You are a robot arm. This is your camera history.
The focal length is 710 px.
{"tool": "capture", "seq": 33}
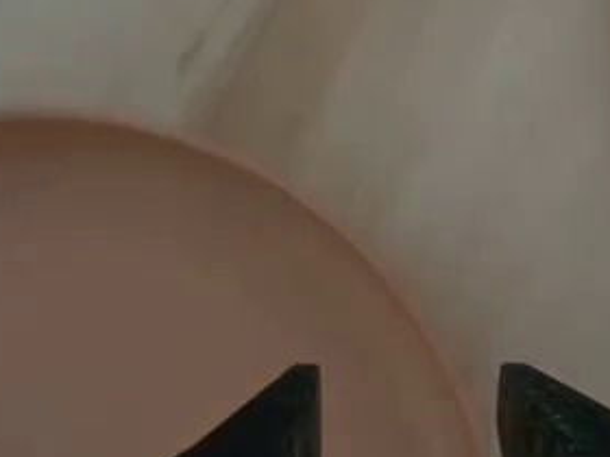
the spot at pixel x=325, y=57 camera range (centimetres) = 15.6
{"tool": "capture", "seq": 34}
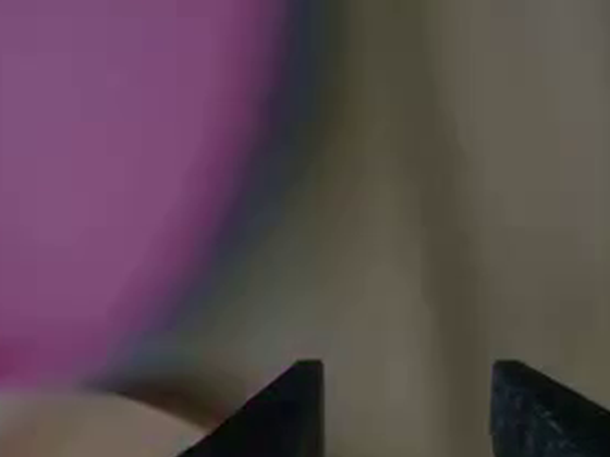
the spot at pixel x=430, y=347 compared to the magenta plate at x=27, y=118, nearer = spot at pixel x=430, y=347
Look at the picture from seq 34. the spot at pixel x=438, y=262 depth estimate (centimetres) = 20.2
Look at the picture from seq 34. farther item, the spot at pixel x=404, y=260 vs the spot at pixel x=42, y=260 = spot at pixel x=42, y=260
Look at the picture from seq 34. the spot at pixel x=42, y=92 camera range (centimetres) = 21.2
